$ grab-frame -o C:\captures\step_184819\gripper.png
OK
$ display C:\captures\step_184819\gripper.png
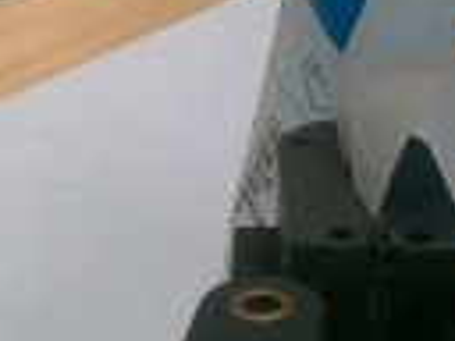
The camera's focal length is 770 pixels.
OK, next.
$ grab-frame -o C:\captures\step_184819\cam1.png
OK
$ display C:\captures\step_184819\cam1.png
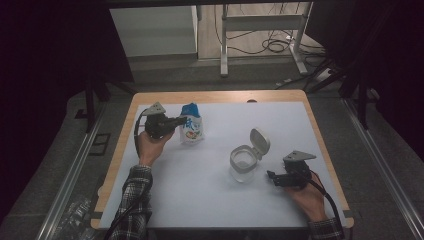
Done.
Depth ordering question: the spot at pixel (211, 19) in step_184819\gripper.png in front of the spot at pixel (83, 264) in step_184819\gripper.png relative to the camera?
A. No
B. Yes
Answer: A.
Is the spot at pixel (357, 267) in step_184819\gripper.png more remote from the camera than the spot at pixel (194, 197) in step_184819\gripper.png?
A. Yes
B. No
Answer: B.
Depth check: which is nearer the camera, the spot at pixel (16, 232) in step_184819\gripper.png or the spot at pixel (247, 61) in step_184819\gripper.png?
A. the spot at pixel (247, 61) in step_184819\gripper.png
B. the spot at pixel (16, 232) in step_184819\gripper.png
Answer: B.
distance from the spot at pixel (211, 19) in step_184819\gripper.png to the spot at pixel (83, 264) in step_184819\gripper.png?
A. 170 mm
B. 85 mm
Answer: A.
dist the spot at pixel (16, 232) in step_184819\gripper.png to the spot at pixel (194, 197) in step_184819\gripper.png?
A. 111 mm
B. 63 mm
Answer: B.
